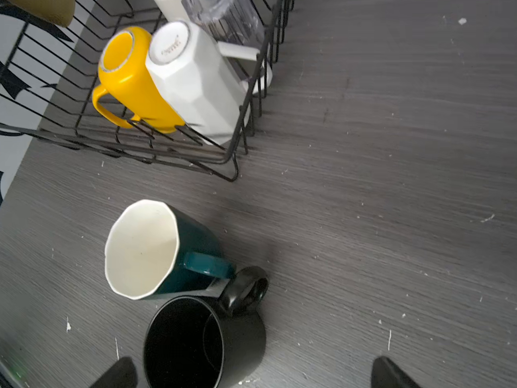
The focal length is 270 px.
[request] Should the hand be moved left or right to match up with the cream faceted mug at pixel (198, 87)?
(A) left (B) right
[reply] A
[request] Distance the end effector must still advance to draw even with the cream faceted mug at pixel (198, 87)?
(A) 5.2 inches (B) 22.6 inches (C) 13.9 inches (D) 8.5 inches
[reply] D
